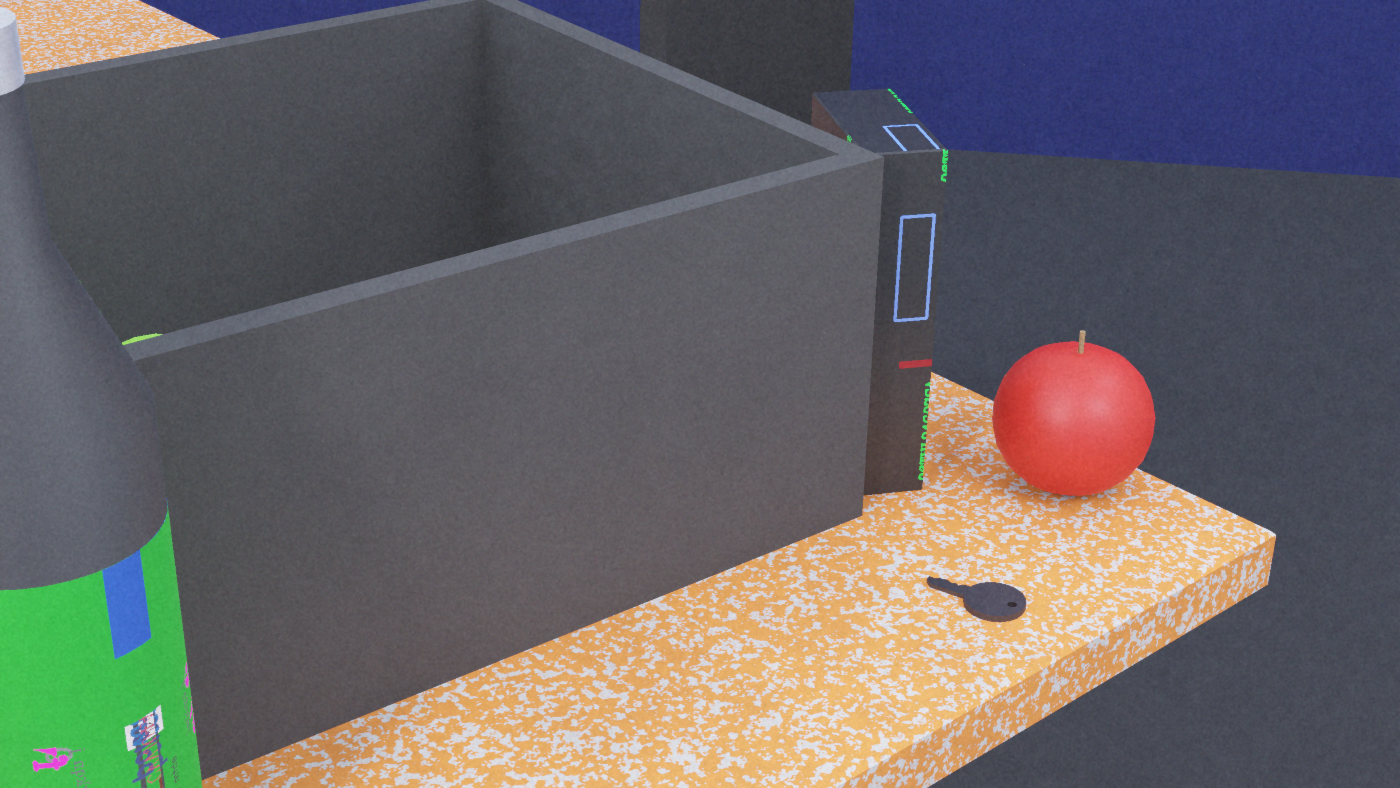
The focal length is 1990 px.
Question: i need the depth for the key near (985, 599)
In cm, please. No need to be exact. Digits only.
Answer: 83

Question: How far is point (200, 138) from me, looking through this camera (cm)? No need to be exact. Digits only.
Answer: 94

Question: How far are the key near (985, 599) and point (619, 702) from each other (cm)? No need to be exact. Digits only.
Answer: 17

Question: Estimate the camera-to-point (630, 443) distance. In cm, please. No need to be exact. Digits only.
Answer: 79

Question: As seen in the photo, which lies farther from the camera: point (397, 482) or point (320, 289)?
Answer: point (320, 289)

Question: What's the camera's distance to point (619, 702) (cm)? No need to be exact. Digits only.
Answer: 76

